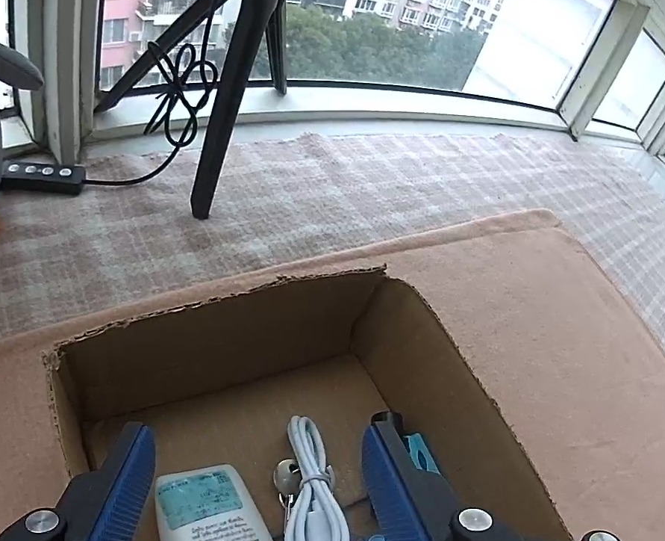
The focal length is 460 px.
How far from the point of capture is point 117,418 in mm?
183

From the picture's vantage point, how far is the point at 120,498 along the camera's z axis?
7.8cm

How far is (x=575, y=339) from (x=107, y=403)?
1.159 feet

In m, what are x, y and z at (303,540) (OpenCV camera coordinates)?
(-0.008, 0.102, 0.153)

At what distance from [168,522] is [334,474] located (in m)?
0.08

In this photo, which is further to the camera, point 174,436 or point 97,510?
point 174,436

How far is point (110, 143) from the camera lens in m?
0.33

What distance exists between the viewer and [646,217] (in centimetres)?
69.1

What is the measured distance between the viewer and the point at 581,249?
46.6 cm

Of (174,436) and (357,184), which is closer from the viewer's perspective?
(174,436)

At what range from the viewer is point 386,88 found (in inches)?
20.85

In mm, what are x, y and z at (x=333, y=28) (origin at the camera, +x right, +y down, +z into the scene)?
(10, -253, 435)

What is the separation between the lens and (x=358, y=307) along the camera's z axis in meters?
0.23

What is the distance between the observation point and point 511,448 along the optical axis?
181 mm

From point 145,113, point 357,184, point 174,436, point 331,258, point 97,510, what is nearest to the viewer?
point 97,510

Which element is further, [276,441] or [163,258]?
[163,258]

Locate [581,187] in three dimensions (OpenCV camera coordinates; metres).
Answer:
(0.385, -0.131, 0.623)

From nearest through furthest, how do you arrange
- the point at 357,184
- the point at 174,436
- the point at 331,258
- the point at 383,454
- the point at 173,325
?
the point at 383,454 → the point at 173,325 → the point at 174,436 → the point at 331,258 → the point at 357,184

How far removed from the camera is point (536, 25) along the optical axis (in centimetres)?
59.9

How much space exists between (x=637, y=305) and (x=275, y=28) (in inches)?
18.47

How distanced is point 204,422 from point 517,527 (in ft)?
0.51

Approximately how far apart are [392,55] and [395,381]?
1.364 ft

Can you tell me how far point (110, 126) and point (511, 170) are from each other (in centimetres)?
46.0
